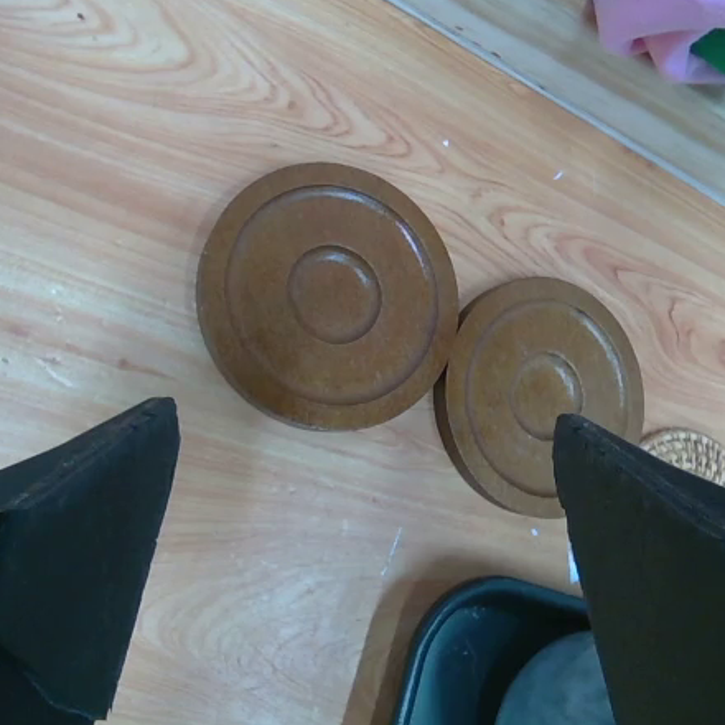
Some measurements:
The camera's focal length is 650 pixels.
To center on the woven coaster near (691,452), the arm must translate right.
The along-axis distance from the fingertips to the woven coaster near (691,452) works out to 89 millimeters.
